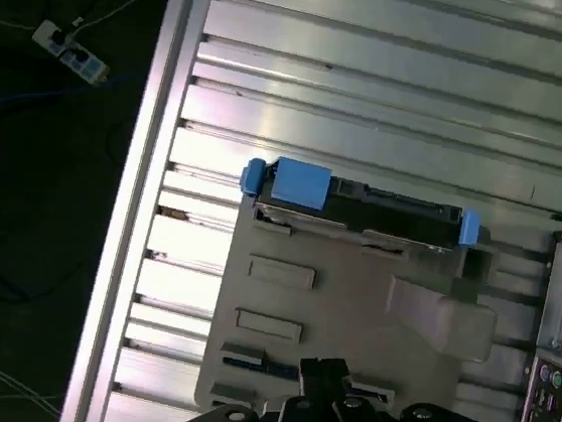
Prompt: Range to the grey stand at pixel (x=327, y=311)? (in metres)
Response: Roughly 0.338 metres

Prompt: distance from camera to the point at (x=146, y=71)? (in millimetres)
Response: Roughly 1228 millimetres

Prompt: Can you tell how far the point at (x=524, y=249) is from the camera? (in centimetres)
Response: Roughly 34.7 centimetres

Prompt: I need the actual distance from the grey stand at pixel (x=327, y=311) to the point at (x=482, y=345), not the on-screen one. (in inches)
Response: Roughly 6.0 inches

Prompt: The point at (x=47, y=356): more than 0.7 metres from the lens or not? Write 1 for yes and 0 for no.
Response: 1

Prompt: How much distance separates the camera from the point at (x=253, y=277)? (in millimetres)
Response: Roughly 341 millimetres

